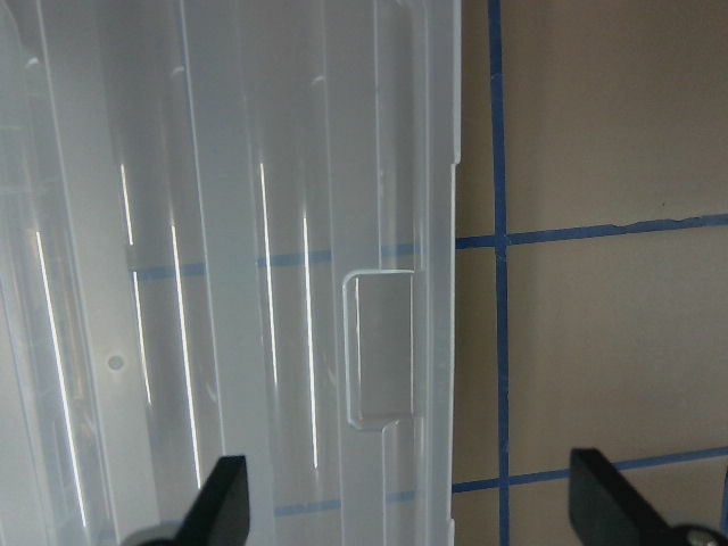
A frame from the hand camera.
How far off is the point at (551, 522) from whoever took this picture?
[a] 534 millimetres
[b] 312 millimetres
[c] 106 millimetres
[d] 182 millimetres
[a]
Quick sanity check: the point at (8, 366) more than 700 millimetres out from the camera?
[a] No
[b] Yes
[a]
How far does the camera sit from the point at (146, 26)?
[a] 1456 millimetres
[b] 730 millimetres
[c] 366 millimetres
[c]
